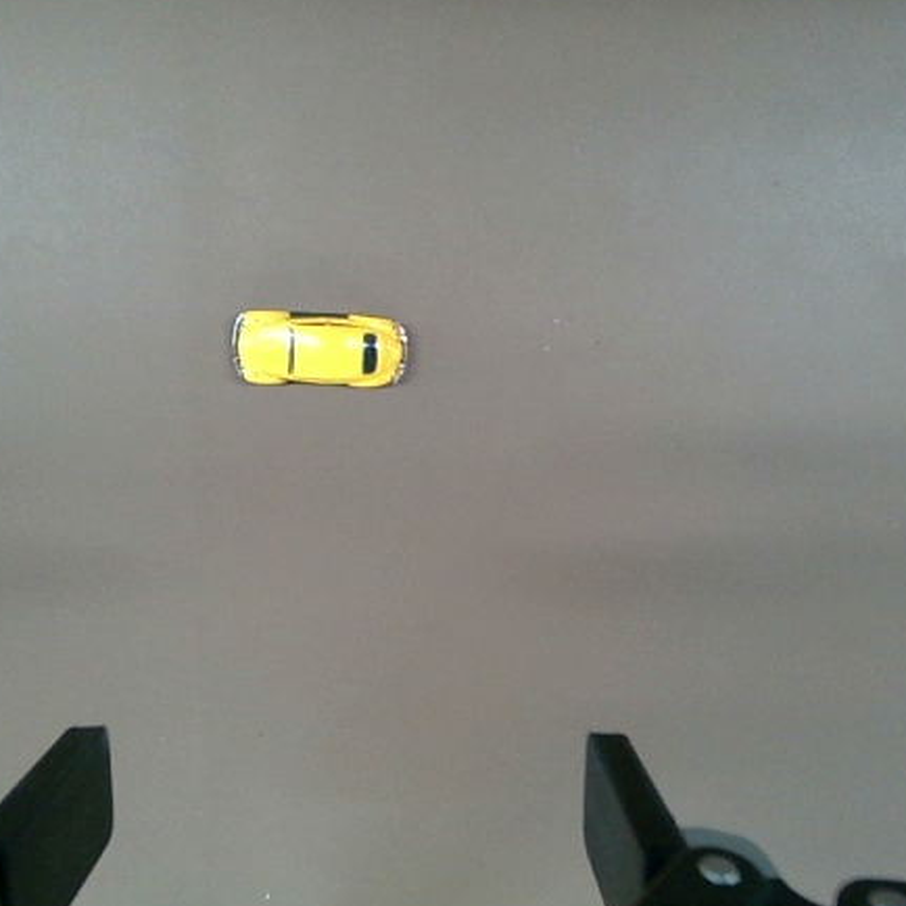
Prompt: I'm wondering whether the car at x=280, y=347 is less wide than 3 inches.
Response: Yes

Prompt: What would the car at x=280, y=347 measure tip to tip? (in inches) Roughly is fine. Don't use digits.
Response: Four inches

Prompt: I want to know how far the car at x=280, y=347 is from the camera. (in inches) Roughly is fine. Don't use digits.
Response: Twenty inches

